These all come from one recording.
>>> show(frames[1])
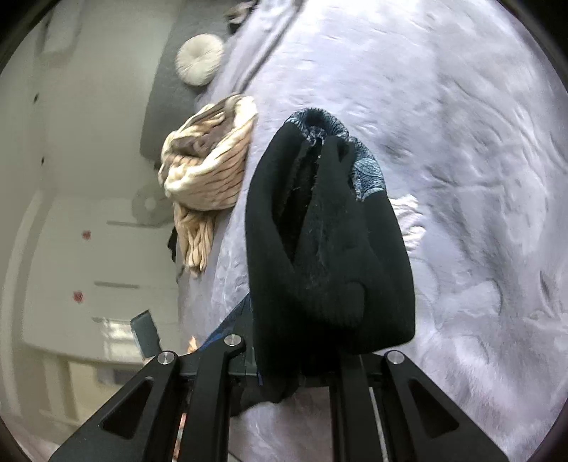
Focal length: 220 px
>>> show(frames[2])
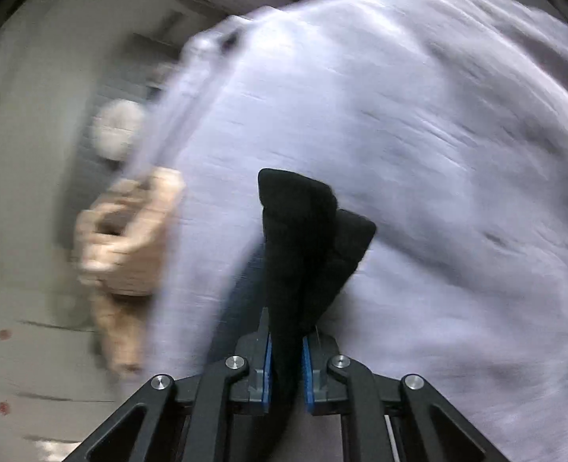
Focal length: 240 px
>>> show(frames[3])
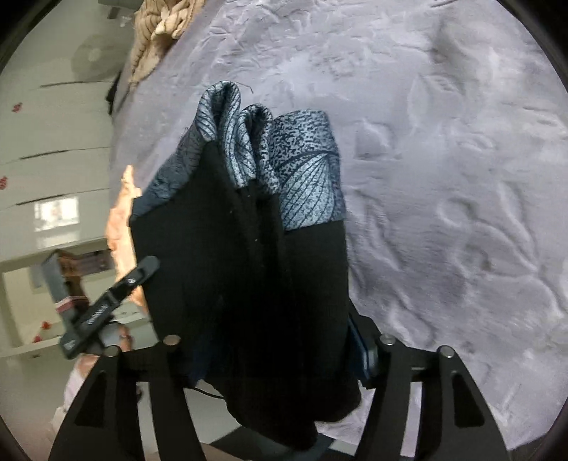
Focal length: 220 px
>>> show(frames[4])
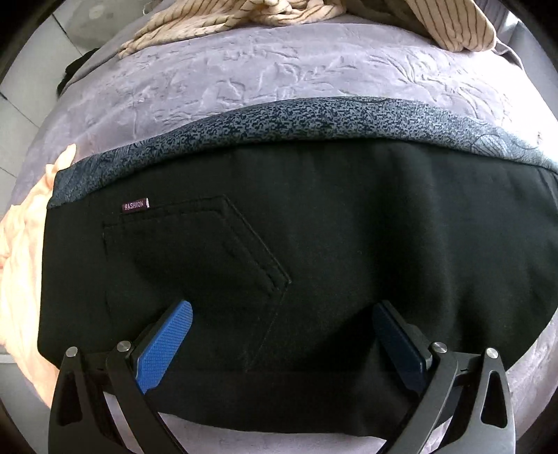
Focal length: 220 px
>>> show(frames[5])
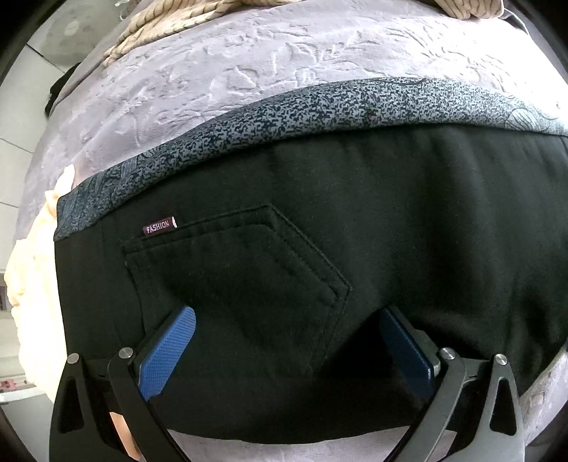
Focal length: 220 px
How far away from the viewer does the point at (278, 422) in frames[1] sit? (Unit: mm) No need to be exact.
203

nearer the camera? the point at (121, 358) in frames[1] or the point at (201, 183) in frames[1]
point at (201, 183) in frames[1]

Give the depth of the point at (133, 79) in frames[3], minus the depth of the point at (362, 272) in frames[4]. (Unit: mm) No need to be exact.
284

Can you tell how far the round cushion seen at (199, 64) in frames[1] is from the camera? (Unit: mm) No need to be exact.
935

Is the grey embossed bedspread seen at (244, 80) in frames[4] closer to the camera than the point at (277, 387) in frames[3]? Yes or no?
No.

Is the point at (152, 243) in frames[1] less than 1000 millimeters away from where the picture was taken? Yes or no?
No.

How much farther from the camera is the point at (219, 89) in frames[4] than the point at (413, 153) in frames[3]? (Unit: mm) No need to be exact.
33

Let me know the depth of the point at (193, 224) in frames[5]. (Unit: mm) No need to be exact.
88

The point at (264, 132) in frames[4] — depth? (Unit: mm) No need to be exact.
95

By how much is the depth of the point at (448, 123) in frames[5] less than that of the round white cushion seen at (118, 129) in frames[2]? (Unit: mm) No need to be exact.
1011

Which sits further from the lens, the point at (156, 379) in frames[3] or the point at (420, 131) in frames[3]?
point at (420, 131) in frames[3]

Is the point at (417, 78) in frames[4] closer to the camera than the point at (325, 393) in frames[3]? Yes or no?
No.

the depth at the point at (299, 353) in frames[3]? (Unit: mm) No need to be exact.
80

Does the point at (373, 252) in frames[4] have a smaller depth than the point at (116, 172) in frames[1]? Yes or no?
Yes.

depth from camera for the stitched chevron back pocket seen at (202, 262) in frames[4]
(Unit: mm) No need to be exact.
94

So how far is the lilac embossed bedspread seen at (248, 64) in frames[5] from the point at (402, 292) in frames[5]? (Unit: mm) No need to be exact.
172

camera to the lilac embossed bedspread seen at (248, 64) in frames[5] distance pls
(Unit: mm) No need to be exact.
116

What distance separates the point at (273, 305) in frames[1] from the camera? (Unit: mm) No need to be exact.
72

